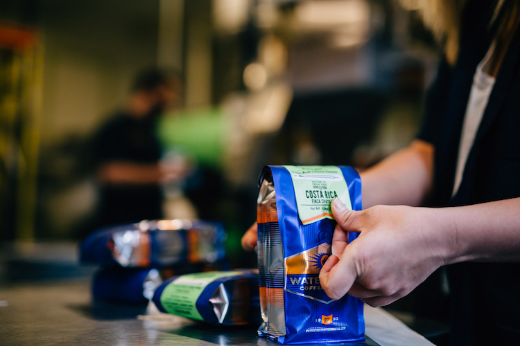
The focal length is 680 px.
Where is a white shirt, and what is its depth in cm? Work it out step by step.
Location: (473, 116)
Opposite edges: (453, 195), (493, 44)
Size in the image = √((493 - 453)² + (195 - 44)²) = 156 px
Physical size ≈ 28.5 cm
Distance = focal length · physical size / size in the image = 680 · 28.5 / 156 = 124.2 cm
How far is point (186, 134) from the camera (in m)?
4.33
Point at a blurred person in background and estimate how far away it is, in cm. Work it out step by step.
Location: (136, 153)
Opposite edges: (119, 222), (155, 68)
Size in the image = √((155 - 119)² + (222 - 68)²) = 158 px
Physical size ≈ 78.1 cm
Distance = focal length · physical size / size in the image = 680 · 78.1 / 158 = 336.1 cm
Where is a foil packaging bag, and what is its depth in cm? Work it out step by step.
Location: (154, 244)
Opposite edges: (80, 248), (224, 240)
Size in the image = √((224 - 80)² + (248 - 240)²) = 144 px
Physical size ≈ 27.3 cm
Distance = focal length · physical size / size in the image = 680 · 27.3 / 144 = 128.9 cm
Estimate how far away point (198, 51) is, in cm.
480.0
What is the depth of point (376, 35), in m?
3.13
